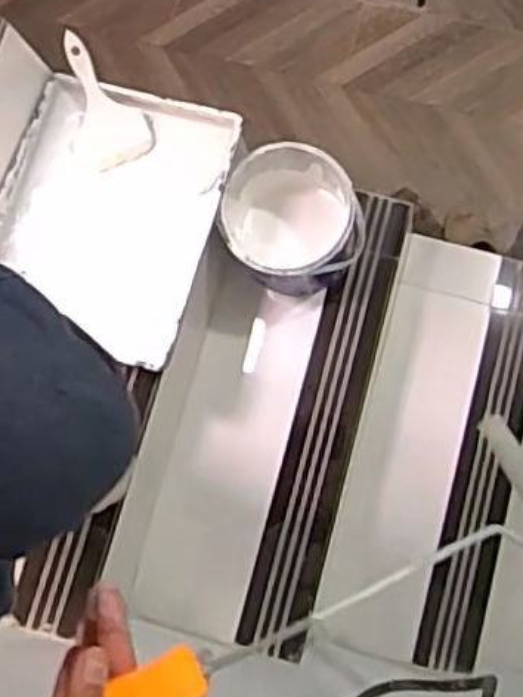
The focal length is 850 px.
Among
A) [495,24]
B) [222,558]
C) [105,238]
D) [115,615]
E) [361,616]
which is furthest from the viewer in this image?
[495,24]

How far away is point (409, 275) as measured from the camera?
5.122ft

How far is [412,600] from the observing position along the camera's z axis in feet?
4.93

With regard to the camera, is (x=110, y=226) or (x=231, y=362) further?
(x=231, y=362)

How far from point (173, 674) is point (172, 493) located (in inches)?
35.13

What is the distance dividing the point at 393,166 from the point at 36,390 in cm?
195.5

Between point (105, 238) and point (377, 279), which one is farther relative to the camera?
point (377, 279)

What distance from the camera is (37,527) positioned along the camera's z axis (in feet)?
1.51

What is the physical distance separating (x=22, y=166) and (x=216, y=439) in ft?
1.69

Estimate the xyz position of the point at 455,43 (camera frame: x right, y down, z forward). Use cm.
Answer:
(54.7, -85.6, 228.2)

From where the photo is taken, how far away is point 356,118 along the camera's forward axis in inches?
90.13

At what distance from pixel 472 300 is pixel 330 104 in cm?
99.1

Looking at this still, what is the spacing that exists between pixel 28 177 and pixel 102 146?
4.24 inches

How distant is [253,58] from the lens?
7.595 ft

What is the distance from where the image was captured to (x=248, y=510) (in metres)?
1.35

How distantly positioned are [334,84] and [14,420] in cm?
207.7

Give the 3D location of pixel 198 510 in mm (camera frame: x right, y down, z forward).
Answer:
(-94, 240, 1358)

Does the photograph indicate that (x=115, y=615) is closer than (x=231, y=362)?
Yes

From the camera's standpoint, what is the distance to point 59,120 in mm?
1169

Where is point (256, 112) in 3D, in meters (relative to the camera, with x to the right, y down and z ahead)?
(-0.016, -0.663, 2.333)

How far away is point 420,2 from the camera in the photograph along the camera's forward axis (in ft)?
7.43

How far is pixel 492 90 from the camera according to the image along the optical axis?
88.64 inches

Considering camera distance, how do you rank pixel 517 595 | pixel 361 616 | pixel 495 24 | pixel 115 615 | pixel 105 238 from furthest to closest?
pixel 495 24 → pixel 517 595 → pixel 361 616 → pixel 105 238 → pixel 115 615
